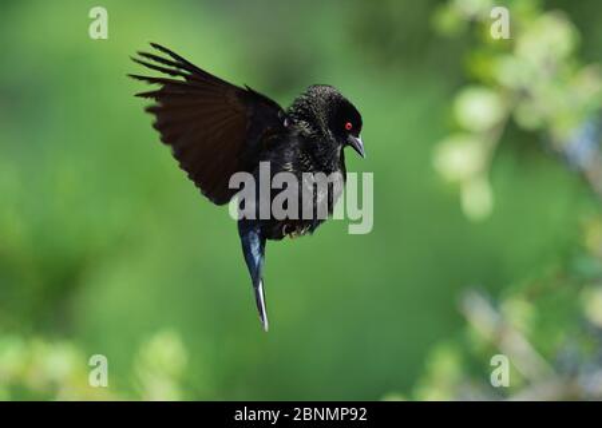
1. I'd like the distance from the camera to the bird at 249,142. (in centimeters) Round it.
106 cm.
